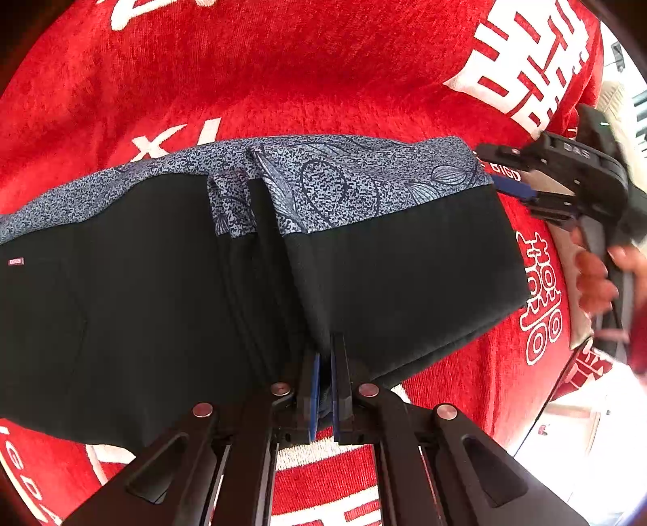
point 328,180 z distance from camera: 14 cm.
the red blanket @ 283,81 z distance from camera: 18 cm.
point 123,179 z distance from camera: 12 cm.
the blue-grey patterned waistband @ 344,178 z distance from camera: 14 cm.
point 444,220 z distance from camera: 16 cm.
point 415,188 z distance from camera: 16 cm.
